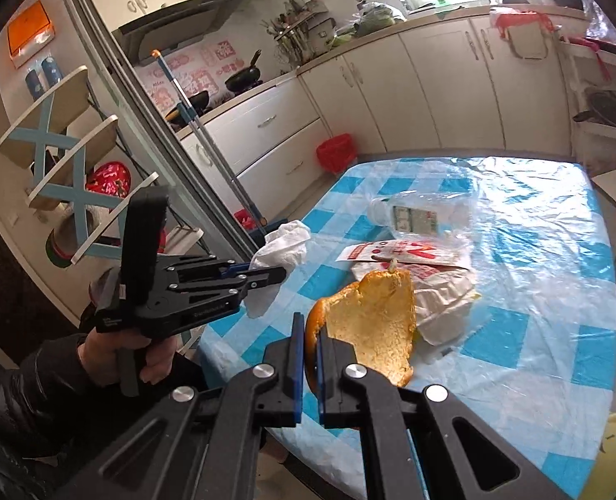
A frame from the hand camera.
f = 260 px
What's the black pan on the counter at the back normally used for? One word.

Cooking

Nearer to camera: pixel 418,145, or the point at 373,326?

point at 373,326

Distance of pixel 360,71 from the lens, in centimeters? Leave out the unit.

113.4

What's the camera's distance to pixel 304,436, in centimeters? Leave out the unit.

18.2

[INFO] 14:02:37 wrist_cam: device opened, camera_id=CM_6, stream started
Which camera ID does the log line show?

Camera ID CM_6

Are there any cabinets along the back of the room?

Yes, there are white cabinets along the back.

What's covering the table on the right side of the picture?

It's a shiny blue and white checked plastic tablecloth.

